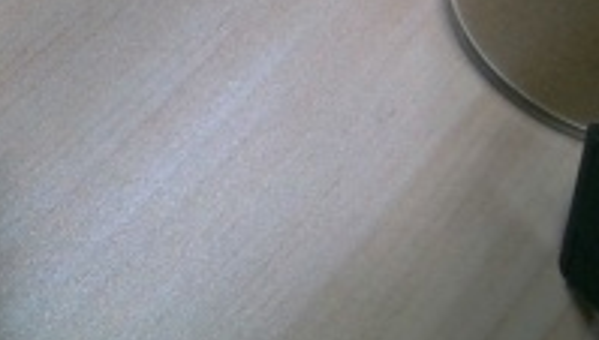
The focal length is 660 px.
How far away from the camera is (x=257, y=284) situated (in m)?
0.10

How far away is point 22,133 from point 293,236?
0.05 metres

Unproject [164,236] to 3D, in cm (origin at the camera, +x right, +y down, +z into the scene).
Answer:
(-2.1, 1.0, 10.1)

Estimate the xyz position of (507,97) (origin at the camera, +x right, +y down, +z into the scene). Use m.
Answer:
(0.034, -0.013, 0.117)

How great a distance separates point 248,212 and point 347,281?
1.8 centimetres

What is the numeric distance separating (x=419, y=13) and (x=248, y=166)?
44mm

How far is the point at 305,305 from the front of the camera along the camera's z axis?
0.10 metres

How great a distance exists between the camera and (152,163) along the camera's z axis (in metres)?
0.10

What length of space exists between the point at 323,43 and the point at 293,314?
4.8cm

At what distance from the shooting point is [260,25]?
11.8 centimetres

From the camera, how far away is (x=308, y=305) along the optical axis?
0.10 metres

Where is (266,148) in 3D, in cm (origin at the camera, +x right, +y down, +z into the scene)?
(-0.6, -0.4, 10.8)

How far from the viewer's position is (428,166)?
111 mm

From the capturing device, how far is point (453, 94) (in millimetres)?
116

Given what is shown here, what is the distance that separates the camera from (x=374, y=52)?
118mm

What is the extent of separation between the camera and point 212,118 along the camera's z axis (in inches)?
4.30

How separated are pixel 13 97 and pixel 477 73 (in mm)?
80
